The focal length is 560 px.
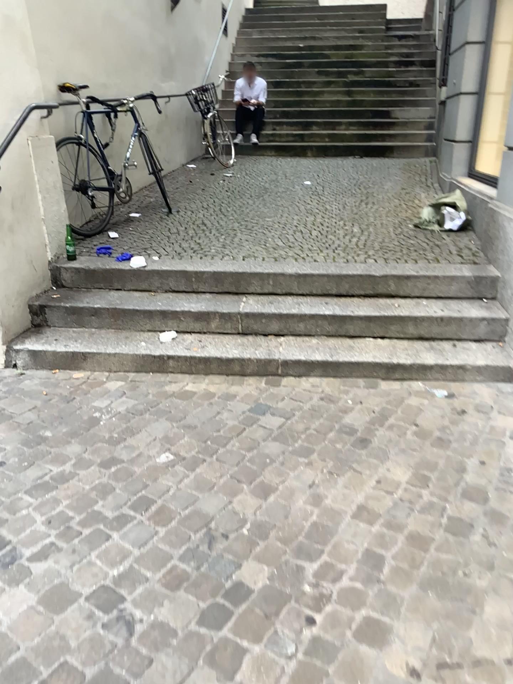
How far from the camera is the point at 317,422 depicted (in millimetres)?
2541

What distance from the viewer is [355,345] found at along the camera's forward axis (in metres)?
3.01

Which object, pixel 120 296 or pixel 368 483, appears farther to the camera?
pixel 120 296

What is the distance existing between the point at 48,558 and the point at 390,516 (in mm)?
1130

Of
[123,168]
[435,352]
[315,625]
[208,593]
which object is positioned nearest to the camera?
[315,625]

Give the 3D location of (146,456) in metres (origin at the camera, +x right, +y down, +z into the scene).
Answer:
(-0.44, 0.49, 2.28)

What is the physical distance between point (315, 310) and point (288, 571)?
1.69 metres

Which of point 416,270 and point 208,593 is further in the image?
point 416,270

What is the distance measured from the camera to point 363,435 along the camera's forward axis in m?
2.43

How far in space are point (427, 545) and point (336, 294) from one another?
1.79 metres

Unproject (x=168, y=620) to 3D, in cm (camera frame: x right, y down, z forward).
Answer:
(-24, 79, 156)

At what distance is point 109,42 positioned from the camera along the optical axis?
4410mm

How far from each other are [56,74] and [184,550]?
10.6ft

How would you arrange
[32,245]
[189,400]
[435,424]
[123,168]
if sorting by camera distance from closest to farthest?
1. [435,424]
2. [189,400]
3. [32,245]
4. [123,168]

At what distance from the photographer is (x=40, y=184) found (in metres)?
3.31

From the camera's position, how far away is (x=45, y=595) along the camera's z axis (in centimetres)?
163

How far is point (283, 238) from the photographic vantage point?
165 inches

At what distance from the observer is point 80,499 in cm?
204

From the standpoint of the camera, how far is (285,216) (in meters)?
4.70

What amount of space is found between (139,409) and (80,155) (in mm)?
2247

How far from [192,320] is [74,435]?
1.02 m

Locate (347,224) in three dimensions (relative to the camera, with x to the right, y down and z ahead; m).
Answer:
(0.74, -0.88, 4.53)

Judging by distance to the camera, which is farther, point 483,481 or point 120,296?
point 120,296
